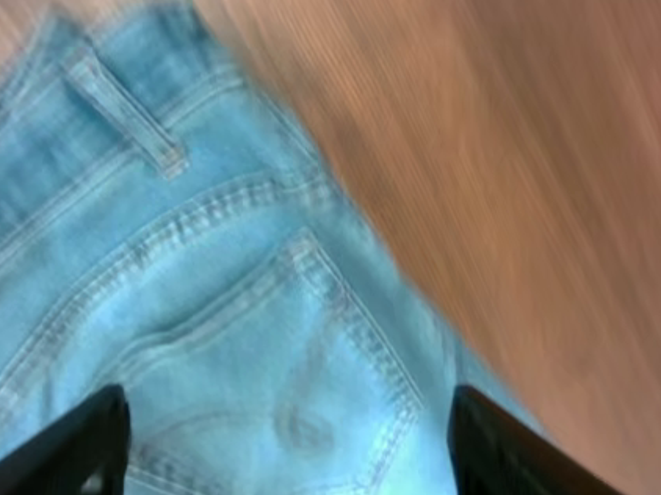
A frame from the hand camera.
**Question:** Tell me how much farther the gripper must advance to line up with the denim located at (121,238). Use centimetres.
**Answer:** Something like 14.3 cm.

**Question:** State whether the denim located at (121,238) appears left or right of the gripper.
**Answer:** Hmm, left.

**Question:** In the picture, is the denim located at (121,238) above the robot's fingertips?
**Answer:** Yes.

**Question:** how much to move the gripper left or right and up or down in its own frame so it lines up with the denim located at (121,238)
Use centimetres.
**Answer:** Shift 8.1 cm to the left and 3.7 cm down.

